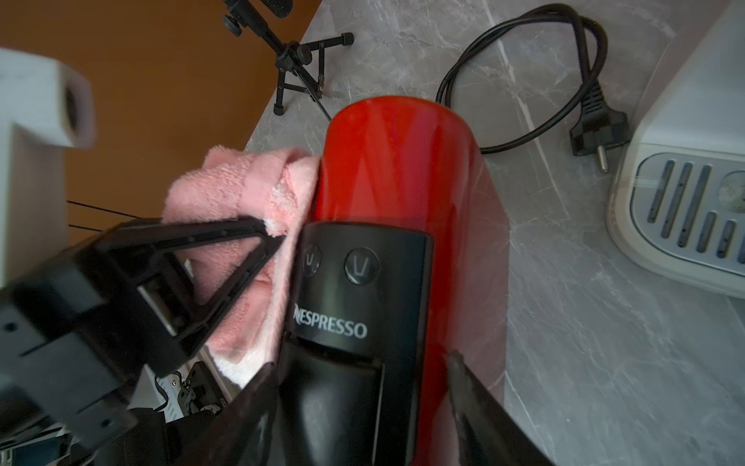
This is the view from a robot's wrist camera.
To keep clear of the black plug, which way should the gripper head, right or left, from the camera's view? Answer in JSON.
=> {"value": "left"}
To blur out the black plug for privacy, which half of the image should I blur, left or right? Answer in JSON.
=> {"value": "right"}
If this photo were rotated a quarter turn clockwise, which part would the pink cloth at column 260, row 185 end up in, bottom or top? Answer in JSON.
=> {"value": "top"}
